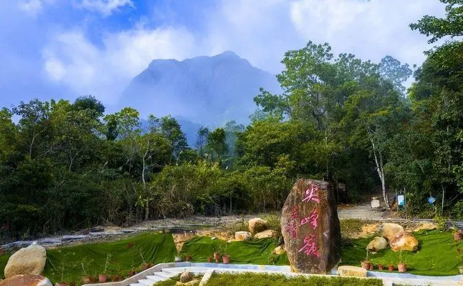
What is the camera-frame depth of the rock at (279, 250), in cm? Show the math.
Opposite edges: (272, 250), (285, 250)
Real size across the view ~ 32.8 cm
Size in the image = 285 - 272 = 13 px
Focal length ~ 340 px
Distance from the camera = focal length * real size / size in the image = 340 * 32.8 / 13 = 857.8 cm
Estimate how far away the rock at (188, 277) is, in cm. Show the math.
Opposite edges: (179, 276), (194, 276)
Real size across the view ~ 31.7 cm
Size in the image = 194 - 179 = 15 px
Distance from the camera = focal length * real size / size in the image = 340 * 31.7 / 15 = 718.5 cm
